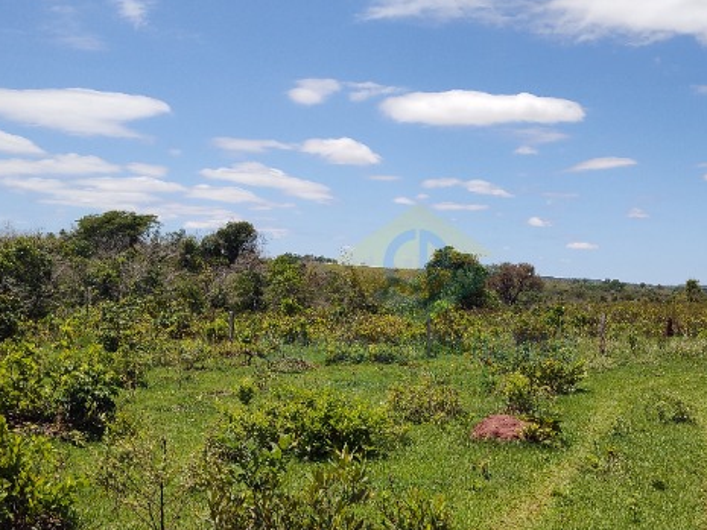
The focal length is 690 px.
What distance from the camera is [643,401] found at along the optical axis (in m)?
19.4

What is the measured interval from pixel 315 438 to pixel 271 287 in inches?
1342

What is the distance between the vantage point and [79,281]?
4528 cm

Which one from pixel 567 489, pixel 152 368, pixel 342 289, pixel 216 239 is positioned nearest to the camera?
pixel 567 489

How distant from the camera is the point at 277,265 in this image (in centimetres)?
5048

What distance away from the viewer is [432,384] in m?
20.8

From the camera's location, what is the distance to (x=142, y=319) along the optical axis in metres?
34.1

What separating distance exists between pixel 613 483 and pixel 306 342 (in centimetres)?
2320

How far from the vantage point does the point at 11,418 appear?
51.4 feet

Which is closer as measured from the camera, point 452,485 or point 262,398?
point 452,485

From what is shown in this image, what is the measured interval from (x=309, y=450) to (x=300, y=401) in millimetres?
1310

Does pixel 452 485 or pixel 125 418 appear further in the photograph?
pixel 125 418

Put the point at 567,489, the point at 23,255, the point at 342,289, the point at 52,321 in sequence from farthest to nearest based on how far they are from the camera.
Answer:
the point at 342,289
the point at 23,255
the point at 52,321
the point at 567,489

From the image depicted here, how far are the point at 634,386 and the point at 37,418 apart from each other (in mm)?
17515

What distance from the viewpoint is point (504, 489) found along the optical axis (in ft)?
38.6

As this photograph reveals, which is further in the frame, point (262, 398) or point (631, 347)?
point (631, 347)

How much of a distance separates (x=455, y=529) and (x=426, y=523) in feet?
2.12

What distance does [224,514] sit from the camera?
7.99m

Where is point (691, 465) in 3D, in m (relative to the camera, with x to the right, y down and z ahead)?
(6.70, 4.00, 13.01)

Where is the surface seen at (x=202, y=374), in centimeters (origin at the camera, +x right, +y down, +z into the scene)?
(-520, 387, 2462)

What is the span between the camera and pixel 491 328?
36458 mm

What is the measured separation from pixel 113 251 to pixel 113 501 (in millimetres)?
50344

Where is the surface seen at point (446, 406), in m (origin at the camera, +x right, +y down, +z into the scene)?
(2.43, 3.71, 17.74)
